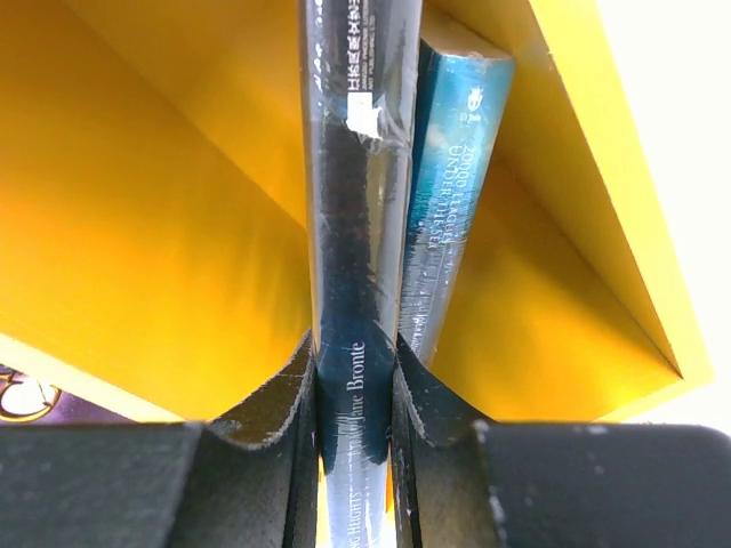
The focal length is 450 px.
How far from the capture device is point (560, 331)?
24.8 centimetres

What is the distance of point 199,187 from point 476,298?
0.629 feet

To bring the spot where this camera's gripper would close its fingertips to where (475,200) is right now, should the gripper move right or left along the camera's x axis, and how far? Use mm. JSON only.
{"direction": "right", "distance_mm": 41}

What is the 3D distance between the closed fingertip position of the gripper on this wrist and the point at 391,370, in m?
0.04

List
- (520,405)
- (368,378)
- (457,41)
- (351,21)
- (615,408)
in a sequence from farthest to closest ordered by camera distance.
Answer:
(520,405)
(615,408)
(457,41)
(368,378)
(351,21)

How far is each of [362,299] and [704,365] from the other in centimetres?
17.7

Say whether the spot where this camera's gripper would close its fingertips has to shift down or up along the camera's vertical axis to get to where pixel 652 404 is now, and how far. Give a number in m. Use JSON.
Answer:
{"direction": "down", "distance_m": 0.040}

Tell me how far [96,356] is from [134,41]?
0.23 meters

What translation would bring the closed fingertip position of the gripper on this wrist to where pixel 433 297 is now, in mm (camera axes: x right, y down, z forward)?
(30, -12, 28)

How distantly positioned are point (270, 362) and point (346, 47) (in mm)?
185

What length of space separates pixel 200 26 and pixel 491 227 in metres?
0.24

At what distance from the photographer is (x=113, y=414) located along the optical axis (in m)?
0.22

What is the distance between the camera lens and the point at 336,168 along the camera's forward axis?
84mm

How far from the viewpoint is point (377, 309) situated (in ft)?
0.33

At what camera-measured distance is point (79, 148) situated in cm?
20.0

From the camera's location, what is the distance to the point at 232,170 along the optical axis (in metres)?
0.33

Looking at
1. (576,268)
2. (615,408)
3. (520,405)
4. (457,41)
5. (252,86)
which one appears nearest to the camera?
(457,41)

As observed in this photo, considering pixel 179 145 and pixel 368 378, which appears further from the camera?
pixel 179 145

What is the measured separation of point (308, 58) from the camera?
7.7 centimetres

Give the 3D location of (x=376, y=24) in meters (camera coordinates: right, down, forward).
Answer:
(0.002, -0.041, 0.073)

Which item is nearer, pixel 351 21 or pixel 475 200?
pixel 351 21

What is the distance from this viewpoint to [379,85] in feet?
0.26

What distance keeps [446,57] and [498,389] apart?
7.32 inches

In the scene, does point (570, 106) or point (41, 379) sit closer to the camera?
point (570, 106)

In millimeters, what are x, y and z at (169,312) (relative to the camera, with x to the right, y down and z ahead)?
(-83, 16, 191)

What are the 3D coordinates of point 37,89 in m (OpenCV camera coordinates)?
(-0.146, -0.083, 0.198)

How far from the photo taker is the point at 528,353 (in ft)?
0.83
